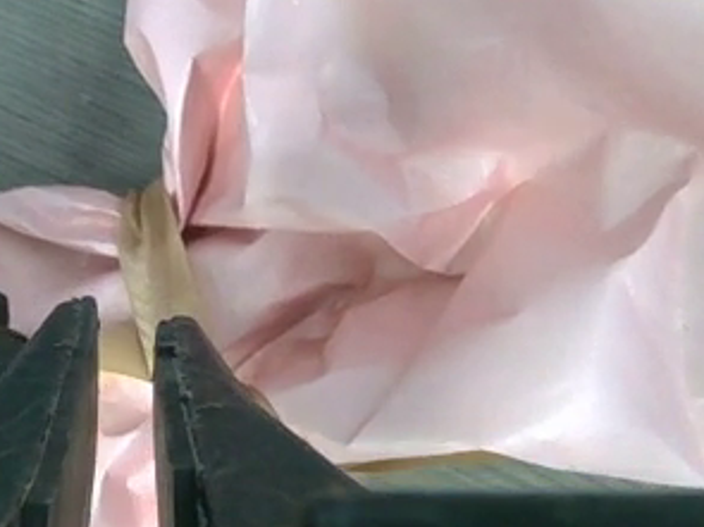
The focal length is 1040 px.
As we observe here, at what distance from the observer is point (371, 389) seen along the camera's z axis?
0.17 metres

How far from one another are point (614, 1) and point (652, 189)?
0.101ft

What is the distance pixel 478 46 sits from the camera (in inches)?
6.01

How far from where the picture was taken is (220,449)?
93 millimetres

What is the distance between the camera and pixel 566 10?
0.14m

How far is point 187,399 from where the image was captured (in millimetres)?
105

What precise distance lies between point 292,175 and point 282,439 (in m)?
0.08

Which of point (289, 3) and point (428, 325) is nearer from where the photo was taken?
point (289, 3)

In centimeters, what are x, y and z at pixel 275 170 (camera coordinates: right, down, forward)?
(-1.3, -1.5, 17.0)

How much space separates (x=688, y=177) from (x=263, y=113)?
0.06 meters

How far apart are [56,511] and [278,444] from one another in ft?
0.07

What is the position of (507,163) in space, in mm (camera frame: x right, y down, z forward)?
(23, -16, 171)

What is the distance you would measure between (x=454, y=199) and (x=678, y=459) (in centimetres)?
5.1

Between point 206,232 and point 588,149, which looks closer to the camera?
point 588,149

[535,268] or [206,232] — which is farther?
[206,232]

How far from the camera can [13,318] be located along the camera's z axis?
0.19 m

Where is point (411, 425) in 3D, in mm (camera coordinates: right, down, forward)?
(8, 25, 165)

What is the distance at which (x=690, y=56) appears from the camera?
5.45 inches

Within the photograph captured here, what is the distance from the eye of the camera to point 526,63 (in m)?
0.15

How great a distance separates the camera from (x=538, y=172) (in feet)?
0.56

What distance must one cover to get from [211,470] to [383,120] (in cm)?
9.2
